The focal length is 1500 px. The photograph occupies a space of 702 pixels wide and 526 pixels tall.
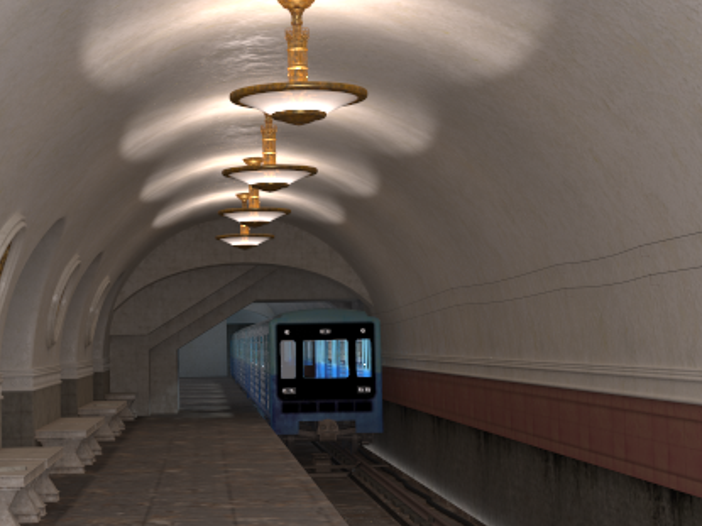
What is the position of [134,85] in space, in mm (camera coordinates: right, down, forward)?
(-1827, -1498, 12546)

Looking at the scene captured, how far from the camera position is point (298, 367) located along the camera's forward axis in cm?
2891

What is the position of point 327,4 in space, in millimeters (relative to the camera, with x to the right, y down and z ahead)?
(-181, -1942, 11254)

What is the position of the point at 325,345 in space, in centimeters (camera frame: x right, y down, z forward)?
(-50, 160, 2901)

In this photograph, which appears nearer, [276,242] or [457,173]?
[457,173]

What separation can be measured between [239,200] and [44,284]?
9.67m

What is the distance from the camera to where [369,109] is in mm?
15418

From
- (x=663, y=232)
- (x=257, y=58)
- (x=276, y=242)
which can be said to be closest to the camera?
(x=663, y=232)

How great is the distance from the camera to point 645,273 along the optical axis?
12.0 m

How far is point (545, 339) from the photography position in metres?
15.9

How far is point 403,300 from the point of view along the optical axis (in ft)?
84.6

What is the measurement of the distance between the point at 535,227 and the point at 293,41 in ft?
15.2

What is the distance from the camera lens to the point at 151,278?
2981cm

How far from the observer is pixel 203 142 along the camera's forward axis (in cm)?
1806

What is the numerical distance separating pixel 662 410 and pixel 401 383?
51.3 feet

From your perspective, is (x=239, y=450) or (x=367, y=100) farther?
(x=239, y=450)

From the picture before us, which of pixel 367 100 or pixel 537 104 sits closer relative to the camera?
pixel 537 104

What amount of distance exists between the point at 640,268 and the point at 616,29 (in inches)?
123

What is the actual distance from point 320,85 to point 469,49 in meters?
1.67

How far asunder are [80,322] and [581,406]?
10.7 metres

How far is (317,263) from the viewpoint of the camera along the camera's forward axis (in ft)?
98.9

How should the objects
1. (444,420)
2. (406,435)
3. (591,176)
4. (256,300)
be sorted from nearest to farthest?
(591,176) < (444,420) < (406,435) < (256,300)

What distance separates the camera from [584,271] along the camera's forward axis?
541 inches
